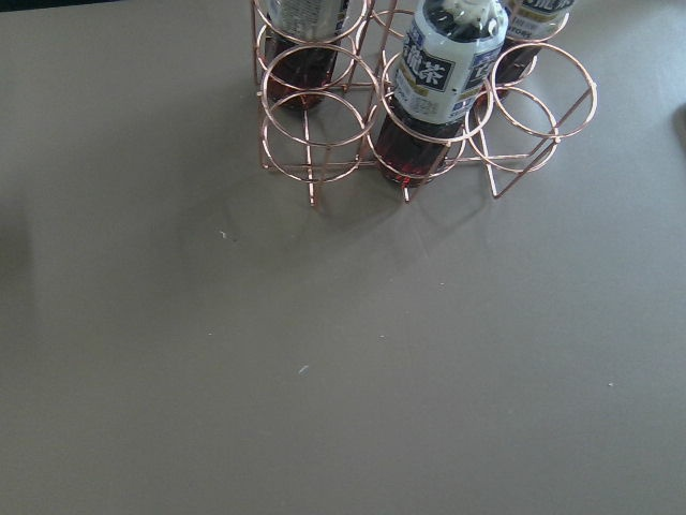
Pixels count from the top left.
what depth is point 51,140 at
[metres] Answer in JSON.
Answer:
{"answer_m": 0.441}
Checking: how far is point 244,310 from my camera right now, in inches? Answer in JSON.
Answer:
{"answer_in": 16.6}
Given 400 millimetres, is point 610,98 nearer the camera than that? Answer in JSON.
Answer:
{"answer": false}
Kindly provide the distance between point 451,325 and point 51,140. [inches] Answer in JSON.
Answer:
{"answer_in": 15.4}
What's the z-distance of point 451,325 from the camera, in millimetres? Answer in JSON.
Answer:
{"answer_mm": 443}
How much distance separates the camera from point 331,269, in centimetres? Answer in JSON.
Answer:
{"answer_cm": 44.3}
